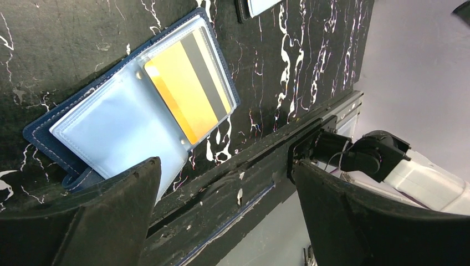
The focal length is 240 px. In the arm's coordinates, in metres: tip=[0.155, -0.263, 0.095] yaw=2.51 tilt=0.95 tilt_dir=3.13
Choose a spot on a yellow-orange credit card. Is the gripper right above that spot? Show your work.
Yellow-orange credit card: pixel (185, 91)
Spot straight below the gripper: (161, 135)
Error right in the picture ~ 0.026 m
Error up in the picture ~ 0.031 m
Picture right, in the arm's axes = (cos(yaw), sin(yaw)) = (cos(2.51), sin(2.51)) = (-0.807, 0.590)
Picture up, in the arm's axes = (-sin(yaw), cos(yaw)) = (-0.590, -0.807)
Move = error right * picture right + error up * picture up = 0.026 * (-0.807, 0.590) + 0.031 * (-0.590, -0.807) = (-0.039, -0.010) m
Goal = tip + move = (0.155, -0.263) + (-0.039, -0.010) = (0.116, -0.273) m
Distance to move = sqrt((-0.039)**2 + (-0.010)**2) = 0.040 m
Lined up (within 0.02 m)? 0.040 >= 0.02, so no
